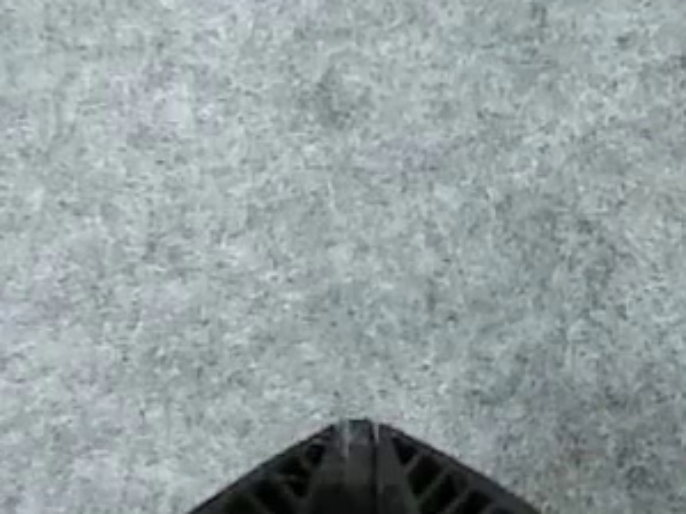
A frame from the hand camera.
(1) What depth would a depth sensor at the camera report for the spot at x=184, y=276 (cm)? Leave out the unit.
Solution: 17.6
(2) Range to the spot at x=189, y=407 (cm)? Leave out the unit.
Solution: 16.8
(3) Find the real distance, not the image one, between the spot at x=141, y=255 and the spot at x=643, y=92. [cm] Leave out the unit.
Solution: 8.8
(4) Of the spot at x=134, y=187 and the spot at x=595, y=304, which lies nearer to the camera?
Solution: spot at x=595, y=304
(5) Tell me how far into the scene the spot at x=505, y=269 sits, measured from the camera. [cm] Leave out the unit.
Solution: 16.3
